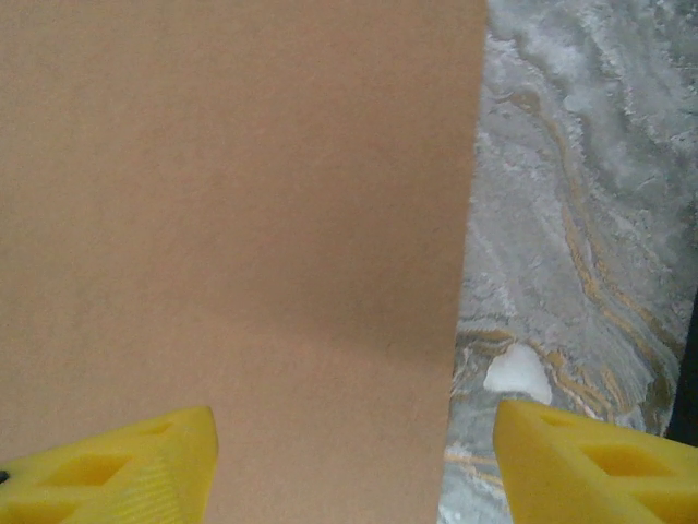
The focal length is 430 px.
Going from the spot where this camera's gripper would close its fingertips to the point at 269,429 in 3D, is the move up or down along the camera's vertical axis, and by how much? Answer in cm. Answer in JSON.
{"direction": "down", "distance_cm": 2.4}

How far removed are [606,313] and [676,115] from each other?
2.61 inches

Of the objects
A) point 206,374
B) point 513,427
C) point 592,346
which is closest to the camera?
point 513,427

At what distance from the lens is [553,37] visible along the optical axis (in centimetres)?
14.1

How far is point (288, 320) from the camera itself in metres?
0.152

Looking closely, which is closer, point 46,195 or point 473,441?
point 473,441

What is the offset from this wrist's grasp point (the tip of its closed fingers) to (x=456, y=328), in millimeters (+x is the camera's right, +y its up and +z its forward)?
(34, 14, 49)

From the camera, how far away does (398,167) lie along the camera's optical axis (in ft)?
0.486

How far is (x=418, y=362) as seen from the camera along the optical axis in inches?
5.67

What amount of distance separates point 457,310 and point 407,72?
8.5cm

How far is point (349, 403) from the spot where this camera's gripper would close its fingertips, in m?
0.055

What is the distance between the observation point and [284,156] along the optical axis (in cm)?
15.5

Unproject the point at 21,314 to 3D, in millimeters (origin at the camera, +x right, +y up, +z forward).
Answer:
(-136, -22, 174)

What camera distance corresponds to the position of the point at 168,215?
0.163 m

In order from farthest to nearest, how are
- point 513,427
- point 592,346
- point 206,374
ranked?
point 206,374 > point 592,346 > point 513,427

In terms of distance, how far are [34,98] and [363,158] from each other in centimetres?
14.4

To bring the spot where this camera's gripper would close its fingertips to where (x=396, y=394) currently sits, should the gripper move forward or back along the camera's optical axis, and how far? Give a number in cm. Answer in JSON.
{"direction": "forward", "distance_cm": 5.1}

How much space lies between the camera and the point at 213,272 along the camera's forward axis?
0.519 ft

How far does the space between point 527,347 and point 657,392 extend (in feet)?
0.130

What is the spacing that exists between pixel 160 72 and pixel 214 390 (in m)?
0.125

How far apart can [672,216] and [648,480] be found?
0.103 m

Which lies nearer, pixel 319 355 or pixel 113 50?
pixel 319 355

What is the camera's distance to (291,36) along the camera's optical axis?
15.7 centimetres

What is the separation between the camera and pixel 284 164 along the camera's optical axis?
0.155 m

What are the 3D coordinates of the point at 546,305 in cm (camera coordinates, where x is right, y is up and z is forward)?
(6.4, -1.4, 13.8)

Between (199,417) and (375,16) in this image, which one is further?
(375,16)

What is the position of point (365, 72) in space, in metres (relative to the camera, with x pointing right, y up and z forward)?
(0.006, 0.068, 0.151)
